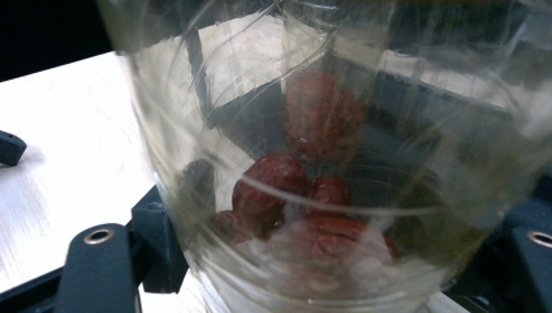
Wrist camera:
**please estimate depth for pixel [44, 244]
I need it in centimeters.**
17.4 cm

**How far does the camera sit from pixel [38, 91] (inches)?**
12.3 in

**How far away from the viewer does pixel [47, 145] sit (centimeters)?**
24.3 cm

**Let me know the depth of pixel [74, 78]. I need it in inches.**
13.1 in

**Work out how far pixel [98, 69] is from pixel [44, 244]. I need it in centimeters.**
25.3 cm

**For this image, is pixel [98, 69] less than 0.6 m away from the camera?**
yes

